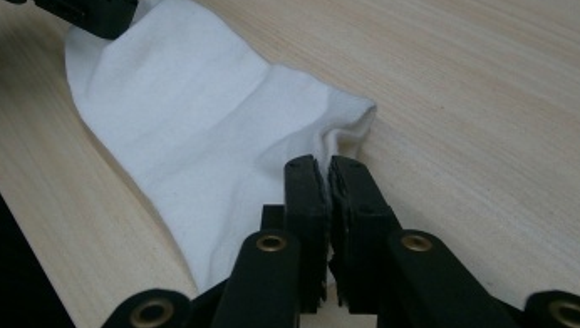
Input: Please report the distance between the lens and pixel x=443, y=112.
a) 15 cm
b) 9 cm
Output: a
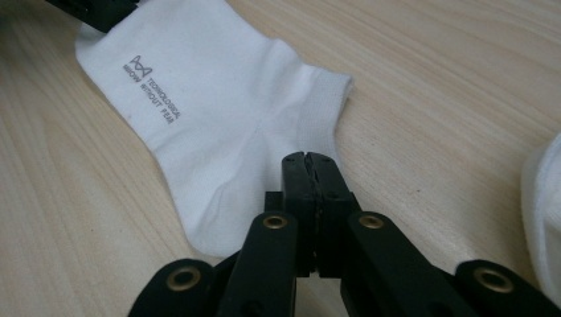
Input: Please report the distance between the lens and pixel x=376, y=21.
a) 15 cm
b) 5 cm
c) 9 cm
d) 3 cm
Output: a
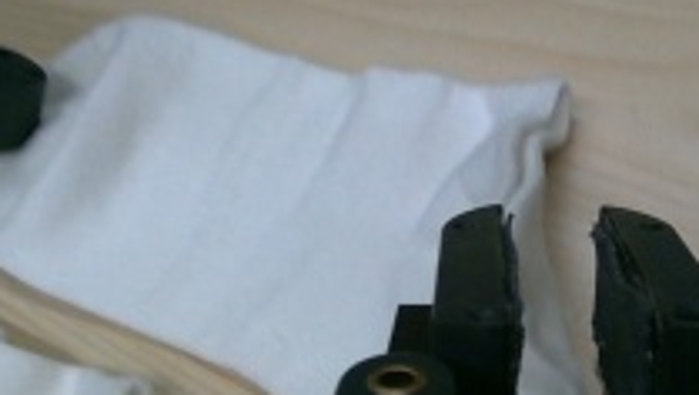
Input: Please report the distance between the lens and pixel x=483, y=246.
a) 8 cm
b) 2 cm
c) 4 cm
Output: a
